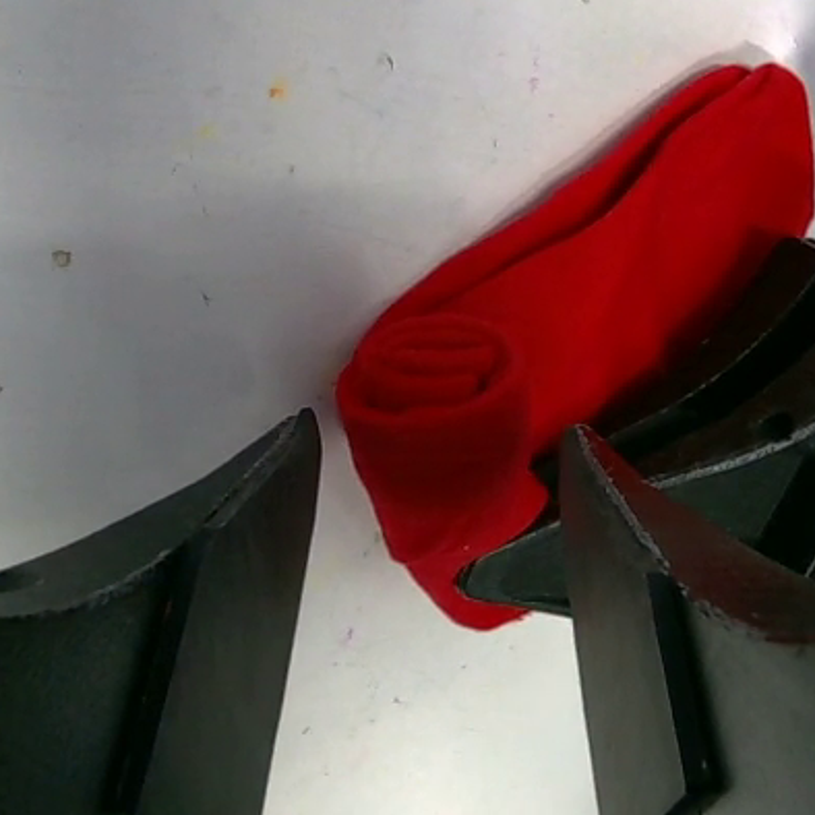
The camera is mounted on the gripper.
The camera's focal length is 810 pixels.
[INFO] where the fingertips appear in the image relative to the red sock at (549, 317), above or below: below
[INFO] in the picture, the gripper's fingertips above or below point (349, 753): above
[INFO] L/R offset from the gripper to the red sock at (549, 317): 0.9 in to the right
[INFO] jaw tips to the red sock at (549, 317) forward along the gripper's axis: 1.7 in
